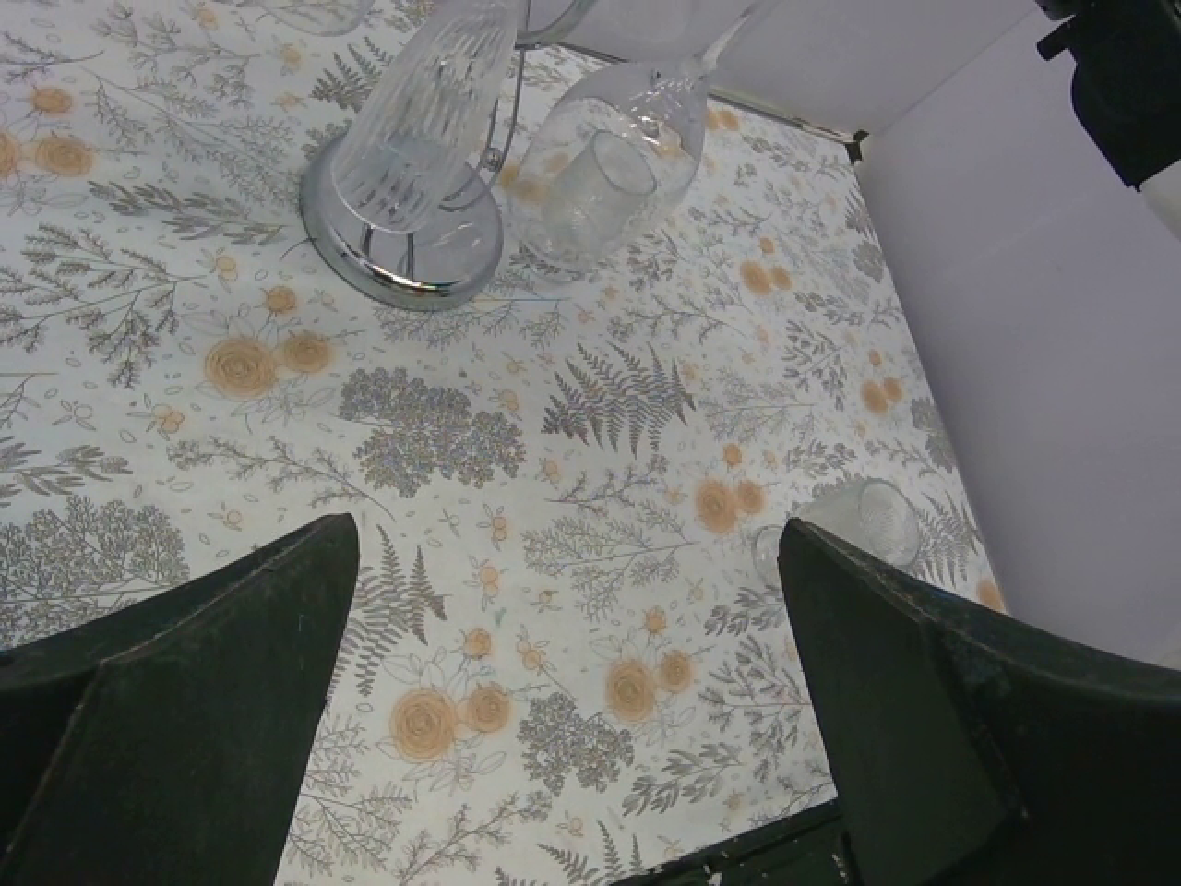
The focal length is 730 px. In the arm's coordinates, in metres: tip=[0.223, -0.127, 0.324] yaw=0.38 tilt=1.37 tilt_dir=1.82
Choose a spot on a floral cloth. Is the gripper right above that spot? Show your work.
Floral cloth: pixel (572, 696)
Going straight down, the gripper lands at: (274, 696)
Offset right in the picture ≈ 0.183 m
Offset up in the picture ≈ 0.013 m
Picture right, in the arm's axes = (cos(yaw), sin(yaw)) = (cos(0.38), sin(0.38)) = (0.929, 0.371)
Picture up, in the arm's axes = (-sin(yaw), cos(yaw)) = (-0.371, 0.929)
Move = offset right × picture right + offset up × picture up = 0.183 × (0.929, 0.371) + 0.013 × (-0.371, 0.929) = (0.165, 0.080) m
Target = tip + move = (0.223, -0.127) + (0.165, 0.080) = (0.388, -0.047) m
Distance to move = √(0.165² + 0.080²) = 0.183 m
Lined up (within 0.02 m)? 0.183 ≥ 0.02, so no
